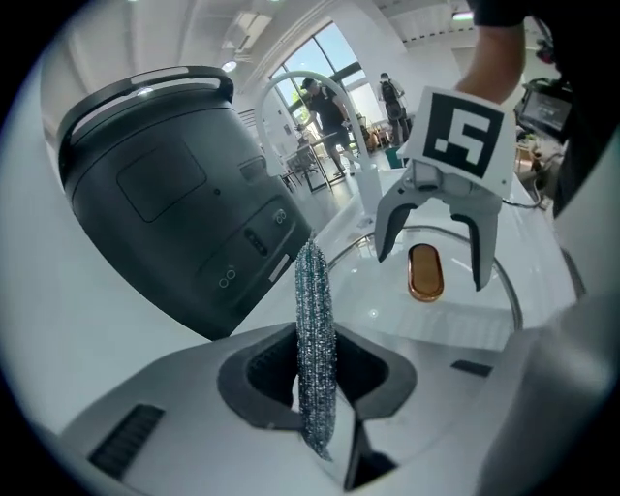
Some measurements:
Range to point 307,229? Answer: 21.3 inches
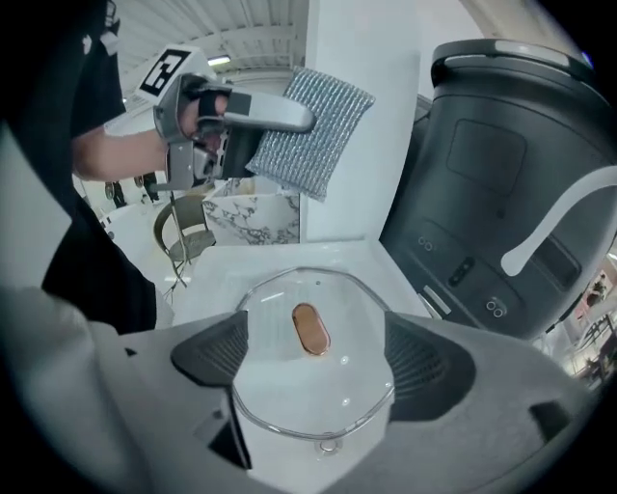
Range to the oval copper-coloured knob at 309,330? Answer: 6.7 inches
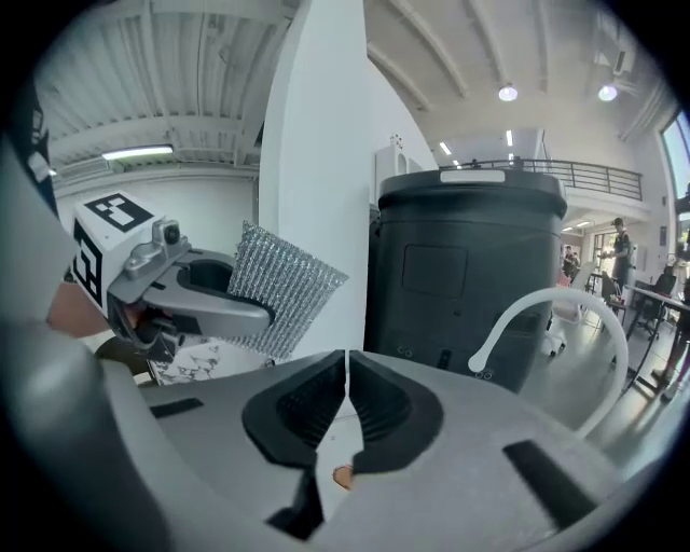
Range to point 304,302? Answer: 5.1 inches
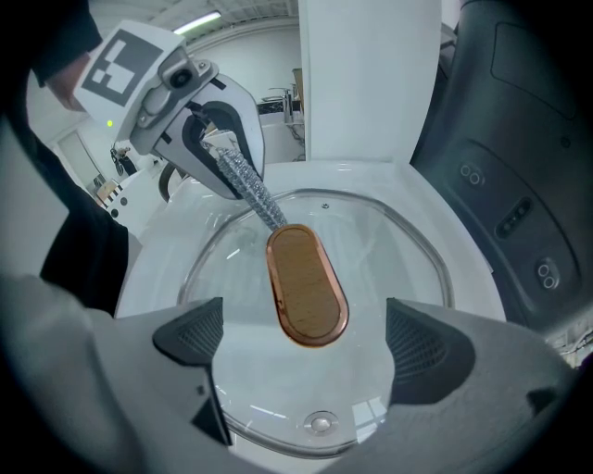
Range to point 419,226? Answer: 6.2 inches
